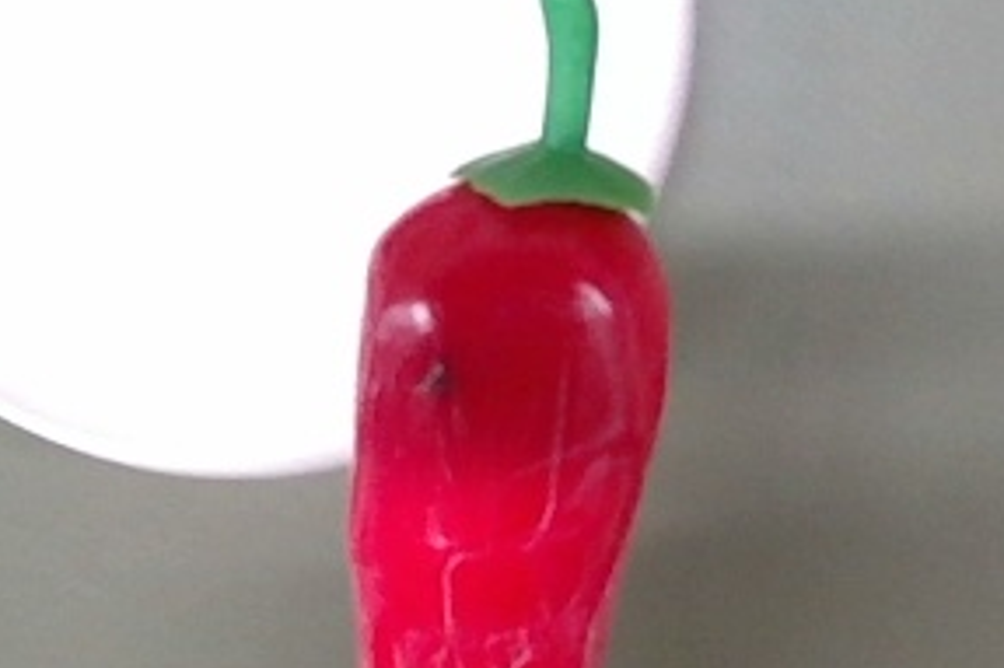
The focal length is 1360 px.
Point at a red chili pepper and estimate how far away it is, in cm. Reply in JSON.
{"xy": [512, 327], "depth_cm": 10.3}
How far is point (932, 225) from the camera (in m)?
0.31
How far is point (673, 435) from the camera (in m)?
0.31
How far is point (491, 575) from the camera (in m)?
0.11
